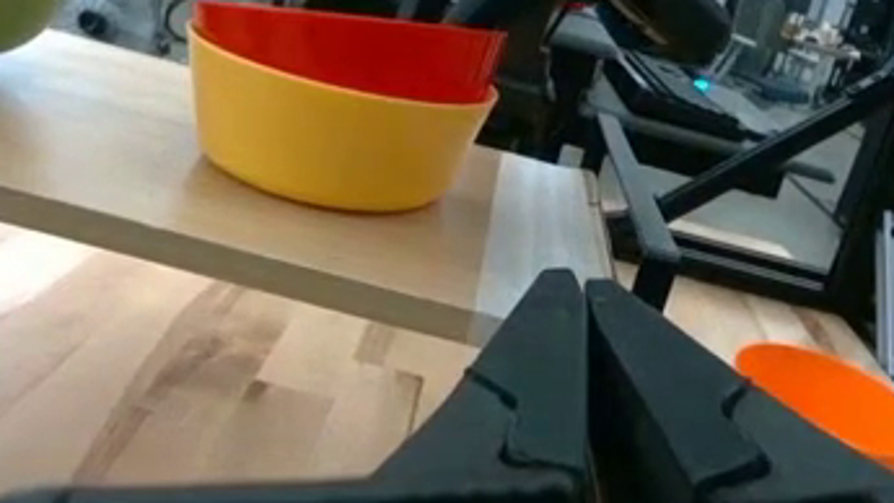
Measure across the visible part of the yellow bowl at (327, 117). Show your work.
Actual size: about 9.2 cm
Edge pixels: (195, 103), (459, 160)
Apparent size = sqrt((459 - 195)^2 + (160 - 103)^2) = 270 px
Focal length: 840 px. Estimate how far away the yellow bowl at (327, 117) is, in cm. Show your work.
Distance = focal length * actual size / apparent size = 840 * 9.2 / 270 = 28.6 cm
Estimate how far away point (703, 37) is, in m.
0.338
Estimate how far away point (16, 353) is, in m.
0.390
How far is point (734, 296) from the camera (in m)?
1.037
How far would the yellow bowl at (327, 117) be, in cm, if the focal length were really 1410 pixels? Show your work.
Distance = focal length * actual size / apparent size = 1410 * 9.2 / 270 = 48.0 cm
